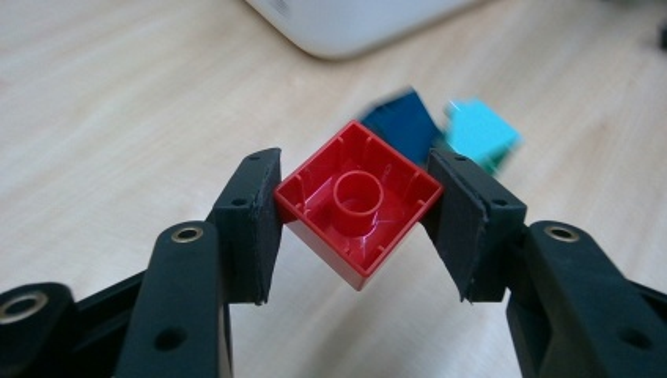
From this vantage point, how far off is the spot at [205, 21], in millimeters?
around 250 mm

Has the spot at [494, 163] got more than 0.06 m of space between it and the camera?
yes

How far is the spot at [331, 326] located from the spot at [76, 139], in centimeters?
around 16.9 cm

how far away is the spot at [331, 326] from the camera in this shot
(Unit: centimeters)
around 13.1 cm

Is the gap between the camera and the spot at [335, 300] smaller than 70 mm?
no

